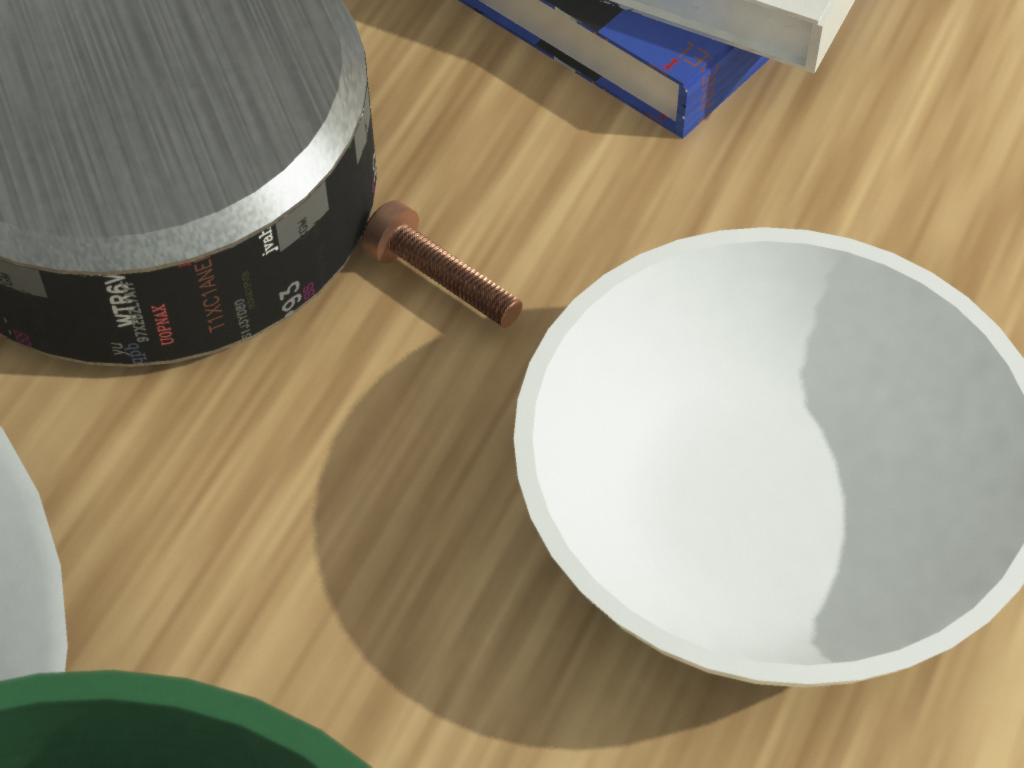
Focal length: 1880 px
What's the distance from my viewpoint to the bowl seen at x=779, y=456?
Roughly 31.9 centimeters from the viewpoint.
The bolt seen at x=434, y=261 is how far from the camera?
Somewhere near 33.9 centimeters.
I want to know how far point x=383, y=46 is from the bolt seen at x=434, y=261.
My estimate is 6.4 centimeters.
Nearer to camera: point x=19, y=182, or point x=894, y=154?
Point x=19, y=182 is closer.
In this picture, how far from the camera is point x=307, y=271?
It's about 33.2 centimeters away.
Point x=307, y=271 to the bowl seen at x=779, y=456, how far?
It comes to 8.9 centimeters.
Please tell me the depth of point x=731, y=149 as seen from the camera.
Looks like 36.4 centimeters.
